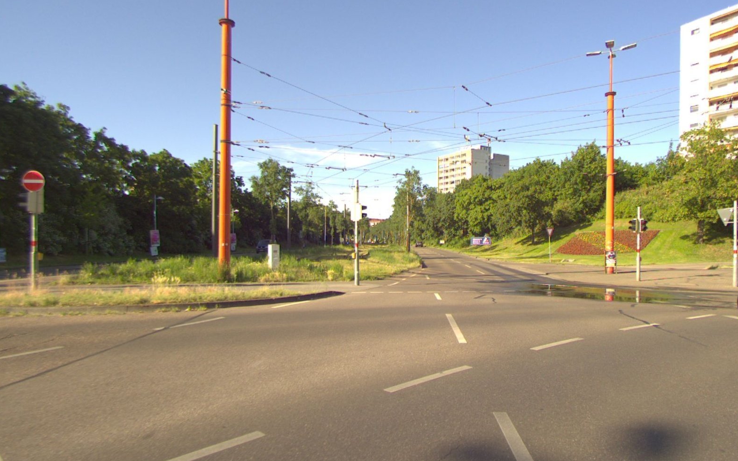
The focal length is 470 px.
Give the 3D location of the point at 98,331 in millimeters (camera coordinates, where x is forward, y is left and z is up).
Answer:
(7557, 4270, -1550)

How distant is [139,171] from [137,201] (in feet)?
18.7

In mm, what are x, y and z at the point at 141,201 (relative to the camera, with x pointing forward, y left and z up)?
(54416, 25771, 3120)

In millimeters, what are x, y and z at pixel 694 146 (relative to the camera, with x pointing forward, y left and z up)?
(41581, -29859, 7413)

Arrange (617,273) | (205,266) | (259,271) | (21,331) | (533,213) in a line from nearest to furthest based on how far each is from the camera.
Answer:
(21,331), (259,271), (205,266), (617,273), (533,213)

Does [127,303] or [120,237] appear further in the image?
[120,237]

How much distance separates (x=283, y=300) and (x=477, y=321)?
4992 millimetres

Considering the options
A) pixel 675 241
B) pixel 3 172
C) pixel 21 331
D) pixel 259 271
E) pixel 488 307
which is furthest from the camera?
pixel 675 241

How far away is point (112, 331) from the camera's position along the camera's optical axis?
24.7 ft

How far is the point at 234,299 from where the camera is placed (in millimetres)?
10742

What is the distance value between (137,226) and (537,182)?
46.0 metres

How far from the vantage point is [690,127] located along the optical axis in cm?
4306

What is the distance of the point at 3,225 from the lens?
36.3 metres

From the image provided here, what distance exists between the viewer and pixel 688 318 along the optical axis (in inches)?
375

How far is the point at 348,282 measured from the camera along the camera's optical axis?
704 inches

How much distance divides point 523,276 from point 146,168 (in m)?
43.1

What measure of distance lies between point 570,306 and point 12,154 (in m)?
34.9

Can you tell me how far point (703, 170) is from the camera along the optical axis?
39442 millimetres

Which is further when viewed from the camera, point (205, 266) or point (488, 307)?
point (205, 266)

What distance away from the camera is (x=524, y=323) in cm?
859

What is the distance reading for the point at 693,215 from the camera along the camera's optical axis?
4347 cm

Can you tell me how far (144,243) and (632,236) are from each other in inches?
2067

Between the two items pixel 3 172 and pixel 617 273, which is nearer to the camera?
pixel 617 273
